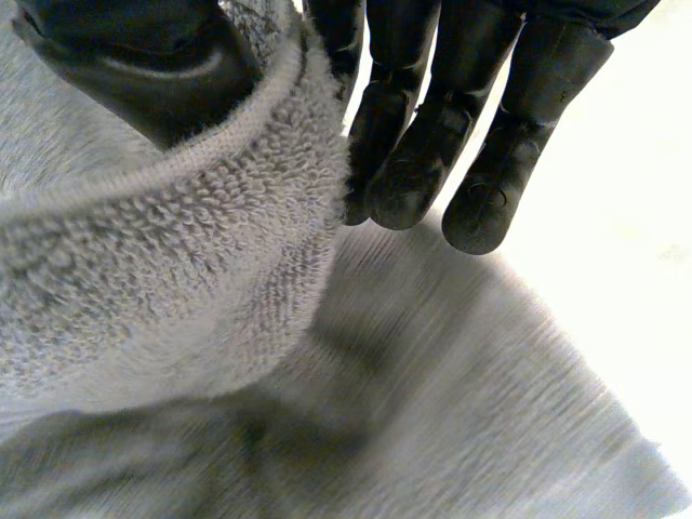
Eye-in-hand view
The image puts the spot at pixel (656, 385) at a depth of 567 mm.
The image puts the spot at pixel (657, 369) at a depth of 563 mm.
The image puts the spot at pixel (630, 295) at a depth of 562 mm.
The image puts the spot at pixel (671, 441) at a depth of 548 mm.
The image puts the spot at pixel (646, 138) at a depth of 521 mm.
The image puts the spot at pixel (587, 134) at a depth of 551 mm.
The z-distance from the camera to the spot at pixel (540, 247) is 609 mm.
